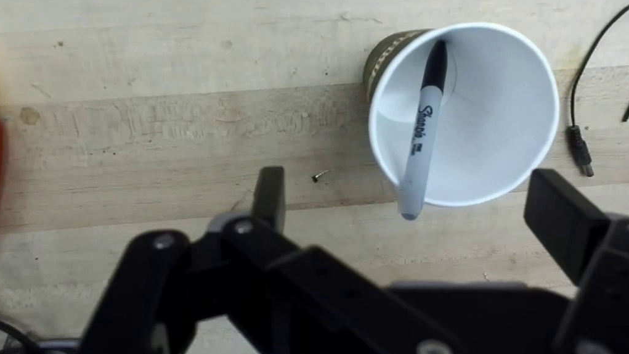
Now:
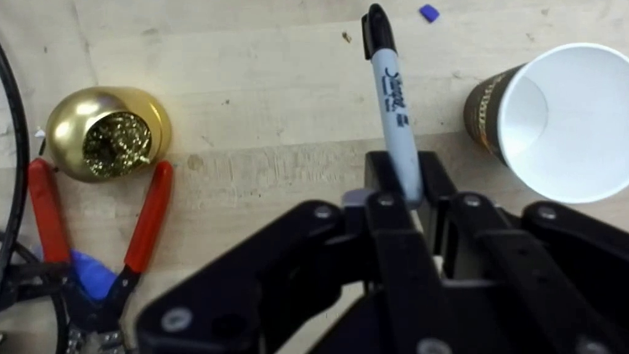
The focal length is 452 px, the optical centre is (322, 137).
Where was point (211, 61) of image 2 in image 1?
out of view
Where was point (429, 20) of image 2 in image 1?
out of view
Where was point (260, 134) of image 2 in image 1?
[107, 84]
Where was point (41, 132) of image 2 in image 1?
out of view
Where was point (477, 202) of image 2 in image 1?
on the gripper
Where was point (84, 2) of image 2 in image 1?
out of view
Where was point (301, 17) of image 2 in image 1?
out of view
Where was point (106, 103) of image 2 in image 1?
out of view
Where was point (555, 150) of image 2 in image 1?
[446, 112]
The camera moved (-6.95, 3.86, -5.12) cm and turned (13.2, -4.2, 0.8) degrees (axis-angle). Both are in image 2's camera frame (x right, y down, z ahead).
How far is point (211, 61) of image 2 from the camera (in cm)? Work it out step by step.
Match in image 1: out of view, so can't triangulate
Depth by eye ~ 35.0 cm
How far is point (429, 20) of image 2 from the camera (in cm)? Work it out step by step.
Match in image 1: out of view, so can't triangulate
Depth by eye ~ 34.7 cm
